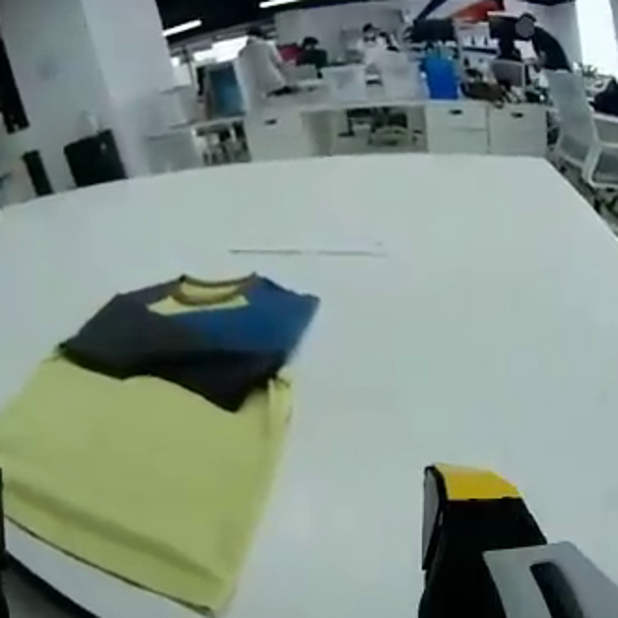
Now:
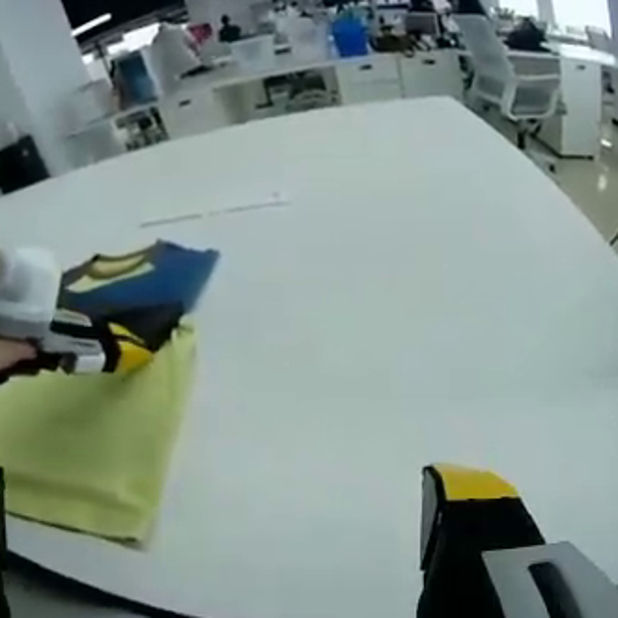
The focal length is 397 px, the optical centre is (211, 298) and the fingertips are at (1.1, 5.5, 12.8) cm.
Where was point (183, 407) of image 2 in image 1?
[275, 469]
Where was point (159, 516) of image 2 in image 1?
[238, 587]
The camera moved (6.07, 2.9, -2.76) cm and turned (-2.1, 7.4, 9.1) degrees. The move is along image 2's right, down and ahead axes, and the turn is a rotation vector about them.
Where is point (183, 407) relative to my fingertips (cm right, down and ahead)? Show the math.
Same point in image 1: (275, 469)
Lens distortion: too large to triangulate
Estimated depth ≈ 35.3 cm
Right of the camera ≈ -2.5 cm
Down from the camera ≈ 10.0 cm
Offset = (right, down, depth) − fingertips = (-2.5, 10.0, 35.3) − (1.1, 5.5, 12.8) = (-3.6, 4.5, 22.5) cm
Is that point where the fingertips would close? no
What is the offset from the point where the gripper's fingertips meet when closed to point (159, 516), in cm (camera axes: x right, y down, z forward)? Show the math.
Same point in image 1: (238, 587)
Lens distortion: too large to triangulate
Estimated depth ≈ 27.1 cm
Right of the camera ≈ -3.9 cm
Down from the camera ≈ 16.8 cm
Offset = (right, down, depth) − fingertips = (-3.9, 16.8, 27.1) − (1.1, 5.5, 12.8) = (-5.0, 11.3, 14.3) cm
Is that point where the fingertips would close? no
